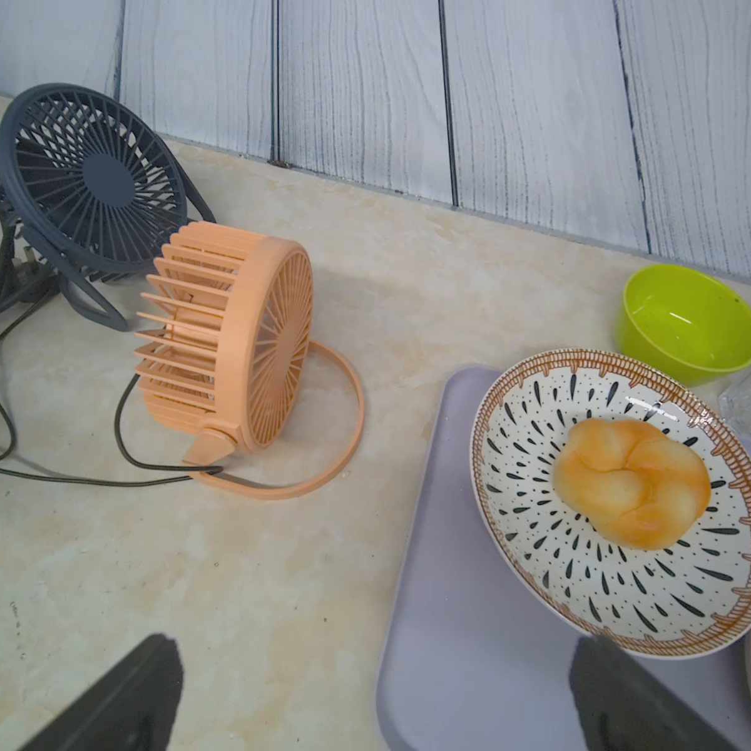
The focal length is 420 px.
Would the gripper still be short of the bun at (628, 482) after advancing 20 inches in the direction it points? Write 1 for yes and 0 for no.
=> 0
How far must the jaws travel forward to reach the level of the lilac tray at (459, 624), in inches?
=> To be level with the lilac tray at (459, 624), the gripper must still advance 4.6 inches.
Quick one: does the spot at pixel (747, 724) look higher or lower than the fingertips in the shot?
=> The spot at pixel (747, 724) is lower in the shot.
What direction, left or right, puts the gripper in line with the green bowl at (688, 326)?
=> From the hand's current position, the green bowl at (688, 326) is to the right.
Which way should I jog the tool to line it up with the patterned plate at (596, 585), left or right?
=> Relative to my fingers, the patterned plate at (596, 585) is on my right.
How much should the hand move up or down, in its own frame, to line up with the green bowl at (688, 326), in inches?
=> The up/down move of the end effector in its own frame that lines it up with the green bowl at (688, 326) is 1.1 inches down.
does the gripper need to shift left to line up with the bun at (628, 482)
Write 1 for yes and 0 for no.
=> 0
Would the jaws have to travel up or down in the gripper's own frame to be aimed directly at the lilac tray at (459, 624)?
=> To aim directly at the lilac tray at (459, 624), the end effector must shift, in its own frame, down.
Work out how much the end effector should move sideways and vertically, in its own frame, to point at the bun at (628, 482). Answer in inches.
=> Aligning the claw with the bun at (628, 482) in gripper coordinates takes 6.3 inches to the right and 3.1 inches down.
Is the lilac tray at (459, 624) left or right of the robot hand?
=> To line up with the lilac tray at (459, 624), the gripper must shift right.
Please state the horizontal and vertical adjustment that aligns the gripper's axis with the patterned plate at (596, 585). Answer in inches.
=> The in-plane displacement from the gripper axis to the patterned plate at (596, 585) amounts to 5.4 inches to the right and 5.2 inches down.
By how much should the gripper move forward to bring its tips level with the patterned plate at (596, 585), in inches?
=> The patterned plate at (596, 585) lies ahead of the gripper tips, along the gripper axis, by 5.2 inches.
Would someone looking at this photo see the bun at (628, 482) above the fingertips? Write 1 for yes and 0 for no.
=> 1.
